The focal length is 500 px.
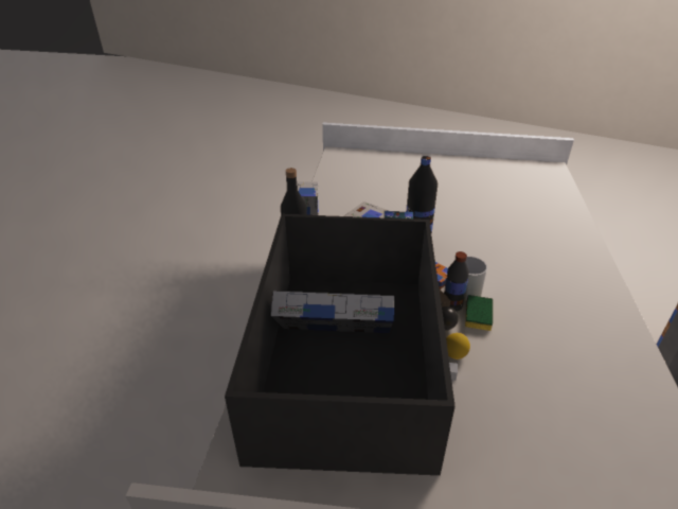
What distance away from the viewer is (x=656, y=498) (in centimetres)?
94.0

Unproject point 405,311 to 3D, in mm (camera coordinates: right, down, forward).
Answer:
(182, 155, 1366)

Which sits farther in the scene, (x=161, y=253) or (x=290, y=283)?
(x=161, y=253)

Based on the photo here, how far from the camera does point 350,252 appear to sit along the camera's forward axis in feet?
4.618

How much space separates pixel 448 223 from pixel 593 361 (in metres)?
0.679

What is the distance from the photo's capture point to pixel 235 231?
113.83 inches

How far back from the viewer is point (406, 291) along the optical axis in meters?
1.434

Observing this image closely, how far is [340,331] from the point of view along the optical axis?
130.7 centimetres

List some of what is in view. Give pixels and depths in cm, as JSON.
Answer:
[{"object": "sponge", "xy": [479, 313], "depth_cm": 132.3}, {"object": "box", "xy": [333, 312], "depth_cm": 112.5}, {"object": "bottle", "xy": [457, 281], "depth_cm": 130.5}, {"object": "ball", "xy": [458, 346], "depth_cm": 119.0}]

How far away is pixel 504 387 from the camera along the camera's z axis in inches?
45.59

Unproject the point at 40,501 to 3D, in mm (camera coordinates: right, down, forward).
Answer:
(-951, 787, 1651)

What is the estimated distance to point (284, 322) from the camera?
1.220m

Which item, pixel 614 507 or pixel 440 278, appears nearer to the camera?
pixel 614 507

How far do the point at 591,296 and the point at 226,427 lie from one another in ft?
3.458

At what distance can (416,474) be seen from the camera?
989mm

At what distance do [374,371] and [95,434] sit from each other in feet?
3.971

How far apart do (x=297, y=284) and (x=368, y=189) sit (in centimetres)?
61.6

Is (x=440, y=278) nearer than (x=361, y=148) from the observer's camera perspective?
Yes
